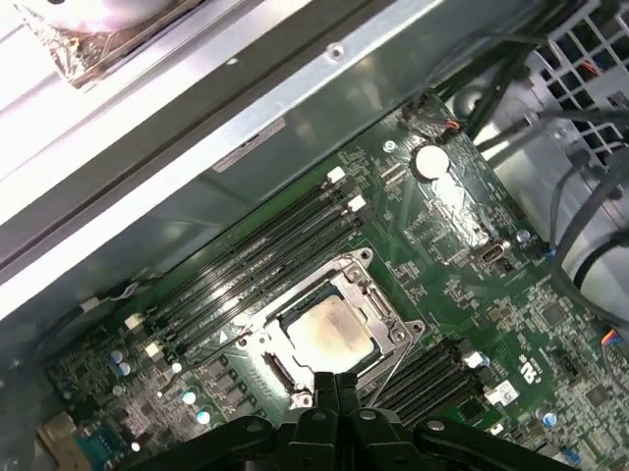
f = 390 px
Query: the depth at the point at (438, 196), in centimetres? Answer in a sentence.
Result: The camera is separated from the point at (438, 196) by 24.3 cm.
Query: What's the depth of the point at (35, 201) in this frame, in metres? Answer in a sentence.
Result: The point at (35, 201) is at a depth of 0.094 m.
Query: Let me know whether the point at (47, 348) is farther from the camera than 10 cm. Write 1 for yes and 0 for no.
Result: 1
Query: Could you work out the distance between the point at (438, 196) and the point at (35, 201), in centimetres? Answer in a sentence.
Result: From the point at (438, 196) to the point at (35, 201) it is 20.9 cm.
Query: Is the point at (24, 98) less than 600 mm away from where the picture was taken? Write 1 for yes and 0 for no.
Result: 1
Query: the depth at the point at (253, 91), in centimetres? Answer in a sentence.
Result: The distance from the camera to the point at (253, 91) is 9.5 cm.
